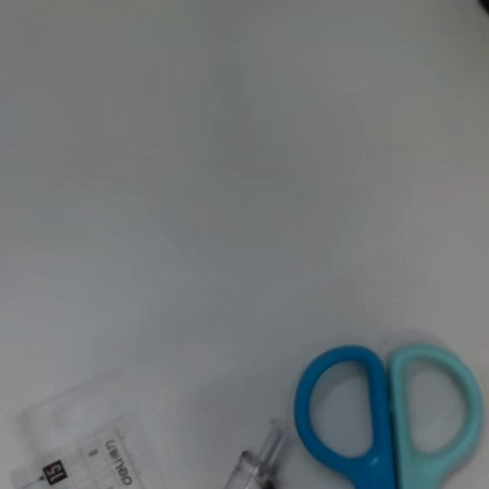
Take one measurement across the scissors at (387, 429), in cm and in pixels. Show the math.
Real span ≈ 5.2 cm
Opposite edges: (297, 429), (480, 429)
Span in pixels = 480 − 297 = 183 px
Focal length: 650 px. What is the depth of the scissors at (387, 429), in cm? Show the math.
Depth = focal length × real span ÷ span in pixels = 650 × 5.2 ÷ 183 = 18.5 cm
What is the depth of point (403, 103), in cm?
20.7
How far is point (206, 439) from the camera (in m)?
0.19
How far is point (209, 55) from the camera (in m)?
0.21
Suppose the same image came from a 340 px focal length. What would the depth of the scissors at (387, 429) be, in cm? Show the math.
Depth = focal length × real span ÷ span in pixels = 340 × 5.2 ÷ 183 = 9.7 cm
